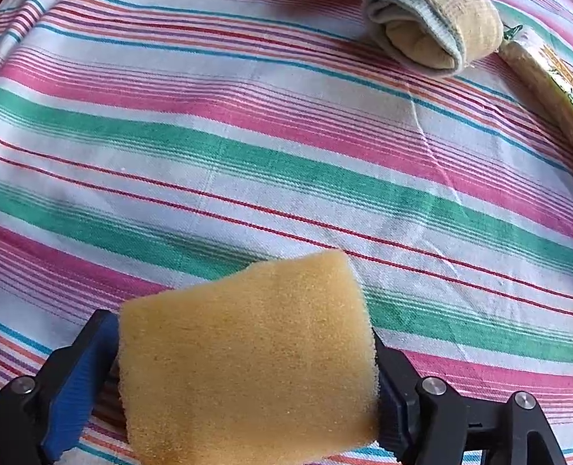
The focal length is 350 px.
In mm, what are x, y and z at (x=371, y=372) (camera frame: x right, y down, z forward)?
(24, 38, 89)

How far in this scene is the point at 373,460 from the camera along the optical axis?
118mm

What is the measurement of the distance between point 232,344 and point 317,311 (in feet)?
0.081

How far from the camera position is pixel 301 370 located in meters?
0.087

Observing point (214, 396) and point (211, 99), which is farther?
point (211, 99)

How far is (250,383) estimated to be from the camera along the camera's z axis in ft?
0.283

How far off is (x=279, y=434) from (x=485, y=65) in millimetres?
212

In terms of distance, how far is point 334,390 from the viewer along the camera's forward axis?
3.41 inches

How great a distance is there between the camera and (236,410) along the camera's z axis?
8.4 centimetres

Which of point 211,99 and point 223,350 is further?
point 211,99

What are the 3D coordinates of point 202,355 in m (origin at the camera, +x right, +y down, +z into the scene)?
(-0.022, 0.034, 0.089)

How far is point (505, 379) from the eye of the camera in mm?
124

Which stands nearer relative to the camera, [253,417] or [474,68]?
[253,417]

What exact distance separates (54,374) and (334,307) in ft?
0.257

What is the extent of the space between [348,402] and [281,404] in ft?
0.060

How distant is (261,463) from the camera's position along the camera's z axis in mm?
80

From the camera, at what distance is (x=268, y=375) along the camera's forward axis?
0.087 metres

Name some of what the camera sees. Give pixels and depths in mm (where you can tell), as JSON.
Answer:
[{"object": "yellow sponge", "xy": [244, 368], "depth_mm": 87}, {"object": "striped tablecloth", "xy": [227, 108]}, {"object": "rolled sock", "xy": [431, 21]}]
